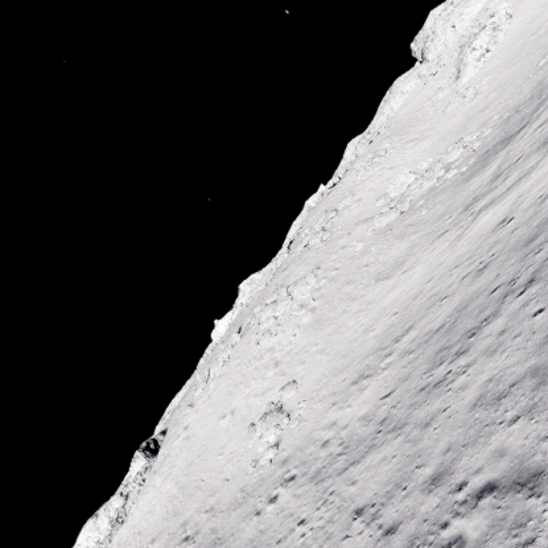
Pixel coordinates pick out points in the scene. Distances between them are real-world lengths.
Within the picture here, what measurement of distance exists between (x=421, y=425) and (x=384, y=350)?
6.99 m

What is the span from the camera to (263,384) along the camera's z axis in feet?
97.3

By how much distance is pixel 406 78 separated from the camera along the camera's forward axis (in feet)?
210

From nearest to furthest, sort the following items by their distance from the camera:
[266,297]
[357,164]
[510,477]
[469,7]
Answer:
1. [510,477]
2. [266,297]
3. [357,164]
4. [469,7]

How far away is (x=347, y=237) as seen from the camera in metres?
35.5

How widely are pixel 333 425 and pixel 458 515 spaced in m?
9.95

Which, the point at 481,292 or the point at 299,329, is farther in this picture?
the point at 299,329

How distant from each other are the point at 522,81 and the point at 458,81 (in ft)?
41.9

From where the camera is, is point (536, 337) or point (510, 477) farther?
point (536, 337)

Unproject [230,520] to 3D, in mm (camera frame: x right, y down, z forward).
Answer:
(-2069, 11434, 21129)

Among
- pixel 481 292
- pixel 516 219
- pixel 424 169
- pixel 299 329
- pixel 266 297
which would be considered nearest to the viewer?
pixel 481 292

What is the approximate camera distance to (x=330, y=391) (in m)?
22.0

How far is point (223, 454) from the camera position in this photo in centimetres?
2754

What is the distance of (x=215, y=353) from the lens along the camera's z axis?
47.0 meters

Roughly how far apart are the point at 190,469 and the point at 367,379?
17178mm

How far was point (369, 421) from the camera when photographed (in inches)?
650

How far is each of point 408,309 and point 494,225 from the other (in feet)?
17.8

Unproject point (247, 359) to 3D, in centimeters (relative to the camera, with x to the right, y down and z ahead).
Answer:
(-216, 677, 3517)

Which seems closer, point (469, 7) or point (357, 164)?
point (357, 164)

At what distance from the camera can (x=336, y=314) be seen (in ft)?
91.5

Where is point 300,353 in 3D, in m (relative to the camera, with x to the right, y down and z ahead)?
(1.70, 4.99, 28.26)

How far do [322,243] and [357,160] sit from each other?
21202mm

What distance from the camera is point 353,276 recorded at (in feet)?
96.5
